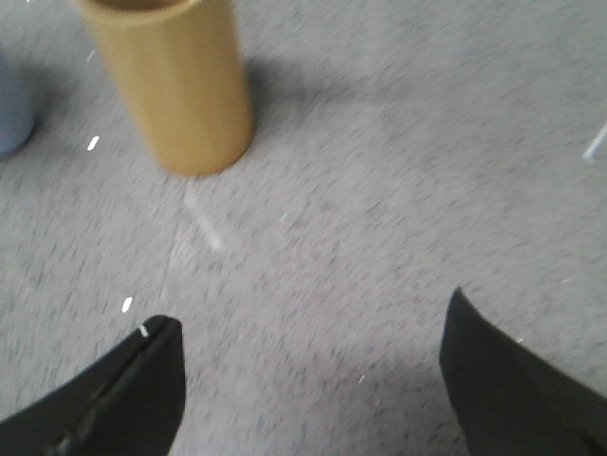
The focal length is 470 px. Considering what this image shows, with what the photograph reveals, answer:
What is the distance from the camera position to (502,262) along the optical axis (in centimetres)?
29.6

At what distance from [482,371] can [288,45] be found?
1.175 ft

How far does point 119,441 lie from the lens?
8.2 cm

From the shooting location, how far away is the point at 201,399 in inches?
10.56

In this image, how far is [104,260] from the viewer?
313 millimetres

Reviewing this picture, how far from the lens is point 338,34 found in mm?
403

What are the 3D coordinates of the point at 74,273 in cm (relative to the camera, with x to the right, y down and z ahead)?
(-14.9, 3.7, 31.1)

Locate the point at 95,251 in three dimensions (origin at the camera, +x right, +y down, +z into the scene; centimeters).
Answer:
(-13.8, 2.3, 31.7)

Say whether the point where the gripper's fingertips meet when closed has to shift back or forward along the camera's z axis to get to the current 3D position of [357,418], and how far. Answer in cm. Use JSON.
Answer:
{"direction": "forward", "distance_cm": 14.2}

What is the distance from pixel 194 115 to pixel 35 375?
182 millimetres

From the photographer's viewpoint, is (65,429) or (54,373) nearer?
(65,429)

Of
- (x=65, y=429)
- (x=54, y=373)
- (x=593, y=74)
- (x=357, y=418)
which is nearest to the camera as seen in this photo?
(x=65, y=429)

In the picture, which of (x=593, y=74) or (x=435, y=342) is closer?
(x=435, y=342)

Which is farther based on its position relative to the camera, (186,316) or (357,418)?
(186,316)

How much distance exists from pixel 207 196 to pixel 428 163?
16.0 cm

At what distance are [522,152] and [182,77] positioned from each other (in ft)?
0.779

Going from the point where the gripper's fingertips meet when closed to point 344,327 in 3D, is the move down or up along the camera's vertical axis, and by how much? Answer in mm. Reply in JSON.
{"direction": "down", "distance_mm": 35}

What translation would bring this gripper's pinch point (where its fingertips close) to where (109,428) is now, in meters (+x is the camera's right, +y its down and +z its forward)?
(-0.035, 0.003, -0.038)

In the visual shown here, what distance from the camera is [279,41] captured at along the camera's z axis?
15.88 inches

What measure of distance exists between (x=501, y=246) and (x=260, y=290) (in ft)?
0.514

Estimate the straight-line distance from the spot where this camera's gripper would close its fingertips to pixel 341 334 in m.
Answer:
0.170

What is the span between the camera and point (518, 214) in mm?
311

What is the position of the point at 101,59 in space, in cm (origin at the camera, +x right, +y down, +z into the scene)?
(-17.1, -13.5, 40.4)

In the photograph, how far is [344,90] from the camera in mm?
373

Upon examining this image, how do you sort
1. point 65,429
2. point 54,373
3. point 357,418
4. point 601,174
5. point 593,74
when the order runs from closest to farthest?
1. point 65,429
2. point 357,418
3. point 54,373
4. point 601,174
5. point 593,74

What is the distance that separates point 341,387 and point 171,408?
0.580 ft

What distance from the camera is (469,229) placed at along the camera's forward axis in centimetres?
30.8
